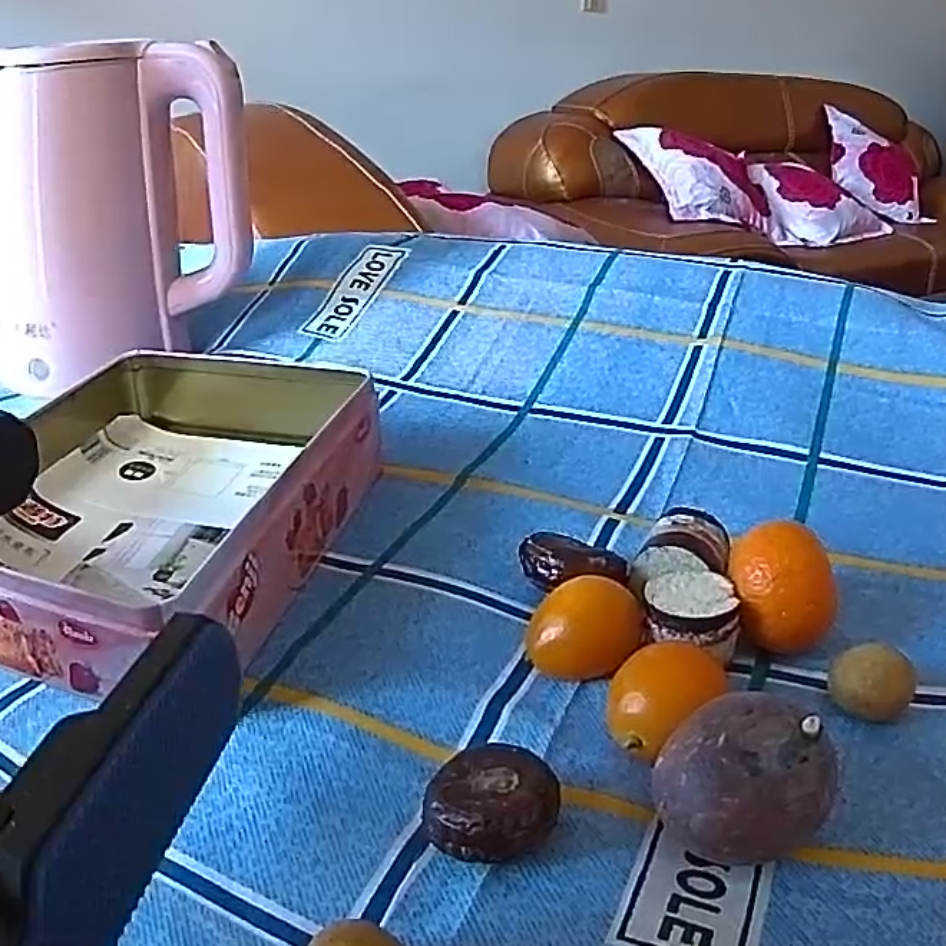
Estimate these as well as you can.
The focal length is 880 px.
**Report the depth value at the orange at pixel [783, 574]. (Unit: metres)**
~0.29 metres

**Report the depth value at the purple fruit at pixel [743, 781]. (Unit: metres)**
~0.20 metres

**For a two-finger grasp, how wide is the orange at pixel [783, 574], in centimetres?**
~3 centimetres

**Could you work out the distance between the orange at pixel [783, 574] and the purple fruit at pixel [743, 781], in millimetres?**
~98 millimetres

